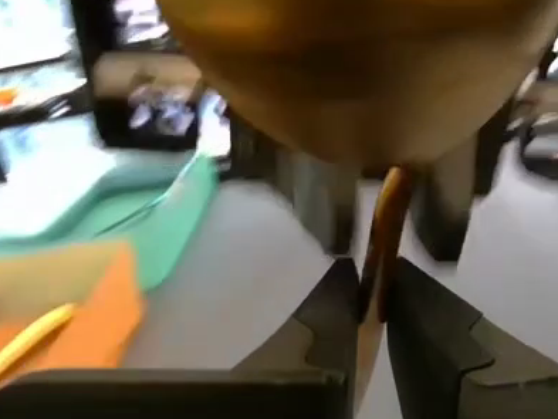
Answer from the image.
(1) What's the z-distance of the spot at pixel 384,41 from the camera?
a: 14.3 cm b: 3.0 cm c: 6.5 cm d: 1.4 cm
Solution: c
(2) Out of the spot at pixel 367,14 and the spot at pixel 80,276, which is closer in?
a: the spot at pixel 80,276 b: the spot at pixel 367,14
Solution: b
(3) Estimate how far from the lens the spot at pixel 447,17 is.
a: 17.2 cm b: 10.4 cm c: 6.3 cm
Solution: c
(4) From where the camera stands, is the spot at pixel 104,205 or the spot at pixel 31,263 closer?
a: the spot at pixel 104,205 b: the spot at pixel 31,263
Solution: b
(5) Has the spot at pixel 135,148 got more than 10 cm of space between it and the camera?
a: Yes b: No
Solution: a
